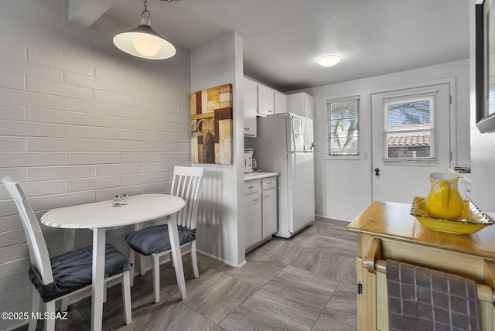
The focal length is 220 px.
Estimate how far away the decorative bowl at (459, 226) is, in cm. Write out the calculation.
Edge pixels: (410, 214), (491, 220)
Real size ≈ 30.1 cm
Apparent size = sqrt((491 - 410)^2 + (220 - 214)^2) = 81 px
Depth = focal length * real size / apparent size = 220 * 30.1 / 81 = 81.8 cm
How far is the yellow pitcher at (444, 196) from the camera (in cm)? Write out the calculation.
Edge pixels: (444, 172), (444, 219)
Real size ≈ 17.7 cm
Apparent size = 219 - 172 = 47 px
Depth = focal length * real size / apparent size = 220 * 17.7 / 47 = 82.9 cm
